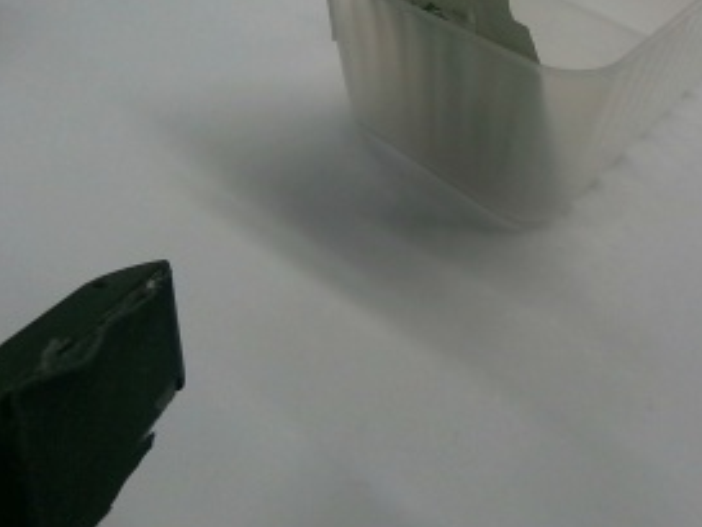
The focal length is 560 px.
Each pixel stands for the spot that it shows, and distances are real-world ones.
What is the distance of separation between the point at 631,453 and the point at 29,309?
249mm

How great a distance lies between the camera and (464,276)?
24.4 centimetres

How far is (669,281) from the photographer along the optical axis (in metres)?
0.233

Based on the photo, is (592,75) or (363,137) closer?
(592,75)

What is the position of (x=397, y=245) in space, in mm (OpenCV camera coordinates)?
(22, -8, 257)

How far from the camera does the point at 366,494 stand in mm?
196

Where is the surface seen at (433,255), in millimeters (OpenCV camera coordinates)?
(38, -4, 252)

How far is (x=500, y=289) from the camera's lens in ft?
0.784

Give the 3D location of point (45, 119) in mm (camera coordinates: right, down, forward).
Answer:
(-170, -81, 328)

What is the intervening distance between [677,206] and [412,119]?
0.136 m

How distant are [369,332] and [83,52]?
10.76 inches

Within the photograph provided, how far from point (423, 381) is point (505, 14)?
13.5cm

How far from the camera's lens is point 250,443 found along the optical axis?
0.690 feet

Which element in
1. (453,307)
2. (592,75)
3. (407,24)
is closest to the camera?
(592,75)

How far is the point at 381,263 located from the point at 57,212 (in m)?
0.161

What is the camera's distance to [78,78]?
34.9 cm

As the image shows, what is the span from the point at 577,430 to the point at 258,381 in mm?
122

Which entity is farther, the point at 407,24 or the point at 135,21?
the point at 135,21

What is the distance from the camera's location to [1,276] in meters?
0.264

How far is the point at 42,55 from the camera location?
36.6 cm

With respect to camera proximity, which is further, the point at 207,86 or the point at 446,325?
the point at 207,86

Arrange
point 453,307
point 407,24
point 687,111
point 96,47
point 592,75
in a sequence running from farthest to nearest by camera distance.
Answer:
point 96,47 → point 687,111 → point 453,307 → point 407,24 → point 592,75

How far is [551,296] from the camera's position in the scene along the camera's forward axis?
0.769 feet
